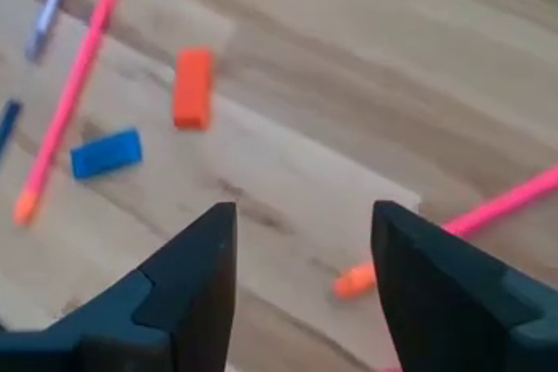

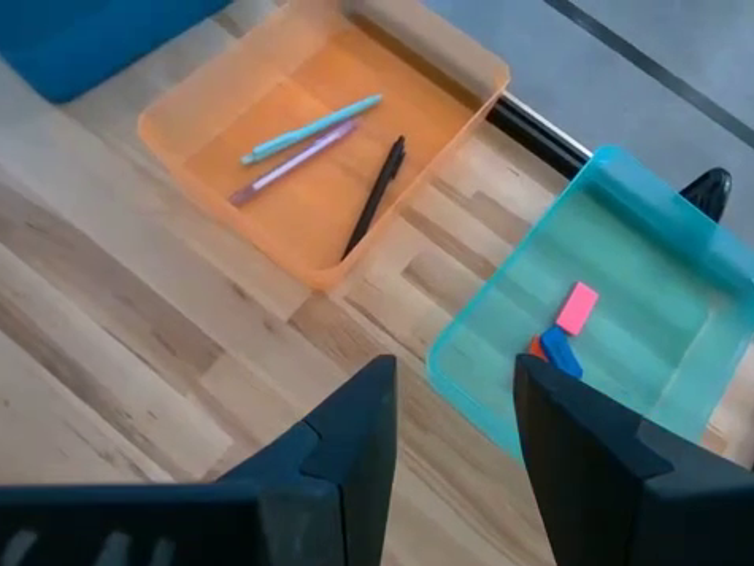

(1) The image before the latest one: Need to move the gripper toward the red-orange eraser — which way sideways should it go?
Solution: left
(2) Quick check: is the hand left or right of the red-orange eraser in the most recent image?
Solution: left
